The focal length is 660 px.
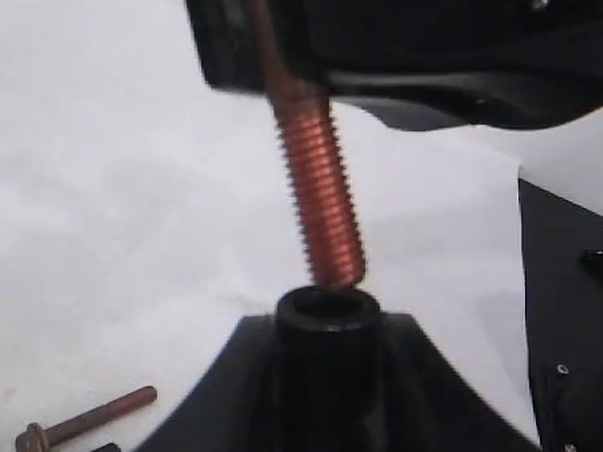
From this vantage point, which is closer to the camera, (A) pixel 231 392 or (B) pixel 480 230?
(A) pixel 231 392

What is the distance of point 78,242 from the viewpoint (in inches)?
16.97

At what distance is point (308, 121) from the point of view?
107mm

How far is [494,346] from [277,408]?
15.37 inches

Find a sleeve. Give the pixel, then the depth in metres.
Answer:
(327, 348), 0.101 metres

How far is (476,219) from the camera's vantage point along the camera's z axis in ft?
1.891

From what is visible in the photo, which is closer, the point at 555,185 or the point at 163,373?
the point at 163,373

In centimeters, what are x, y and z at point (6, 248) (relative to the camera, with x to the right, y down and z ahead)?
(-17.8, 1.3, 41.0)

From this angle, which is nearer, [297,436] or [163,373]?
[297,436]

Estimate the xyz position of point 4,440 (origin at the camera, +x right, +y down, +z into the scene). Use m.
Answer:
(-0.140, 0.101, 0.330)

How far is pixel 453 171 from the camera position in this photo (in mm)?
622

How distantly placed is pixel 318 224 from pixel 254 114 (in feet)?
1.666

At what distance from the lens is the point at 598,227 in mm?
633

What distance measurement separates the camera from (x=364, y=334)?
0.336ft

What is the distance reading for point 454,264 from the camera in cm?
52.1

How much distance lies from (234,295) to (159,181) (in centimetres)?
11.5

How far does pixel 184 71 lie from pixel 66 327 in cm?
31.2

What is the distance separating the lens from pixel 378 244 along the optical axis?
1.684ft
